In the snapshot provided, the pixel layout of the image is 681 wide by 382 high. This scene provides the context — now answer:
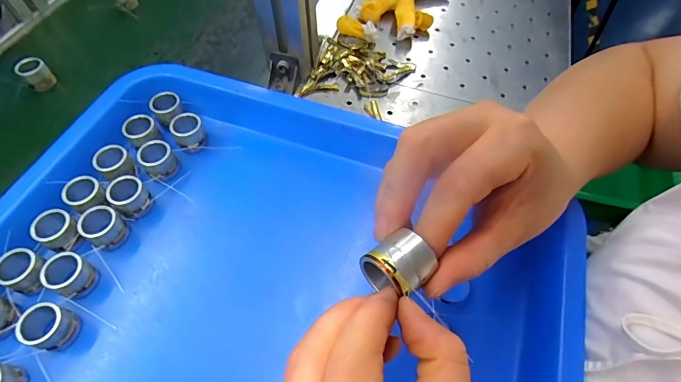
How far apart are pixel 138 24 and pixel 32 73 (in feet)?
0.407

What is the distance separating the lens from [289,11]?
32.8 centimetres

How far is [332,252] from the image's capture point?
0.285 metres

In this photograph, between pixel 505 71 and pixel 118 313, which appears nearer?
pixel 118 313

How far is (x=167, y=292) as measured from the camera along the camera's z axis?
26.5cm

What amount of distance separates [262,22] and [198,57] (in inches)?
4.21

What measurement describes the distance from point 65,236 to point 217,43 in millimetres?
256

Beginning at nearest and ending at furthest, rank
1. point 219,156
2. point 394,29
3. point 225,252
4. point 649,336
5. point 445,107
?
1. point 649,336
2. point 225,252
3. point 219,156
4. point 445,107
5. point 394,29

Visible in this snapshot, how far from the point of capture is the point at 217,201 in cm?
30.5

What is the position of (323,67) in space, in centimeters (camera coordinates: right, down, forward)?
(-1.7, -12.3, 38.4)

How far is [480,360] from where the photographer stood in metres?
0.253

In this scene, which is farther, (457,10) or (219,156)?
(457,10)

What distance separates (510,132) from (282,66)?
0.830ft

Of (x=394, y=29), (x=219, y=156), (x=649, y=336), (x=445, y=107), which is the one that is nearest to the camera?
(x=649, y=336)

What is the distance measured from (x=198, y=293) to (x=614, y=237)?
28.3 cm

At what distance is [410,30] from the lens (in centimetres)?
40.7

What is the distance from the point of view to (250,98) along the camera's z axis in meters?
0.324

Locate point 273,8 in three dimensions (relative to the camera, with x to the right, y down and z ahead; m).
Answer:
(-0.057, -0.155, 0.327)

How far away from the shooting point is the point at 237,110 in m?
0.335

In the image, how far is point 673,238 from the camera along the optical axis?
213mm

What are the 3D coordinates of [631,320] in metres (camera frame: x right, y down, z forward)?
(0.151, 0.067, 0.201)

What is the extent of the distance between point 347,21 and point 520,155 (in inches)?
12.23

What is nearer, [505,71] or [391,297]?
[391,297]
